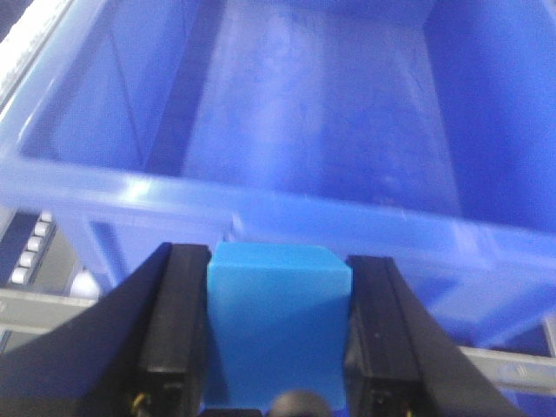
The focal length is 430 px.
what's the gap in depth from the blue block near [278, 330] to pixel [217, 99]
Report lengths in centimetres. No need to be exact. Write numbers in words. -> Thirty-seven centimetres.
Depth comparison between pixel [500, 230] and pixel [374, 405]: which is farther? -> Pixel [500, 230].
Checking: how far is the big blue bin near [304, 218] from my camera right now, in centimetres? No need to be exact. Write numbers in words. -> Twenty centimetres.
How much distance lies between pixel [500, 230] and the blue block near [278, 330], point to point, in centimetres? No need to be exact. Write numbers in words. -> Sixteen centimetres.
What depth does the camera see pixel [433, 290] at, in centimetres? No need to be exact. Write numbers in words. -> Twenty-seven centimetres.
